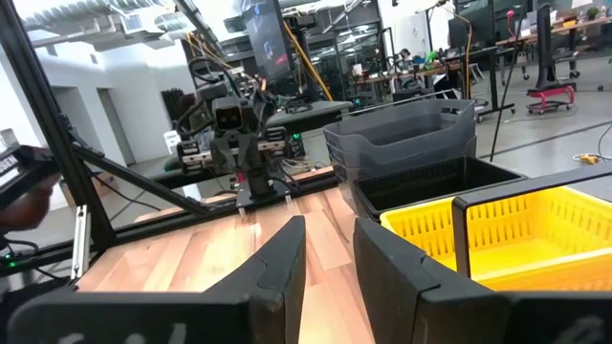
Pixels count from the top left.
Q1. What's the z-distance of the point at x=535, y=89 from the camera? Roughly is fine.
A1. Roughly 358 centimeters from the viewpoint.

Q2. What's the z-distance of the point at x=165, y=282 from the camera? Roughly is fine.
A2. Roughly 48 centimeters from the viewpoint.

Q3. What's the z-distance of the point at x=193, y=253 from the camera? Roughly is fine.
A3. Roughly 56 centimeters from the viewpoint.

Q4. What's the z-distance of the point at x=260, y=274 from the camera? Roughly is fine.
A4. Roughly 6 centimeters from the viewpoint.

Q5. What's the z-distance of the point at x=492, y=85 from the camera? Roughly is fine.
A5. Roughly 366 centimeters from the viewpoint.

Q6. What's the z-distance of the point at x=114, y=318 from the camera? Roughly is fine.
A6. Roughly 4 centimeters from the viewpoint.

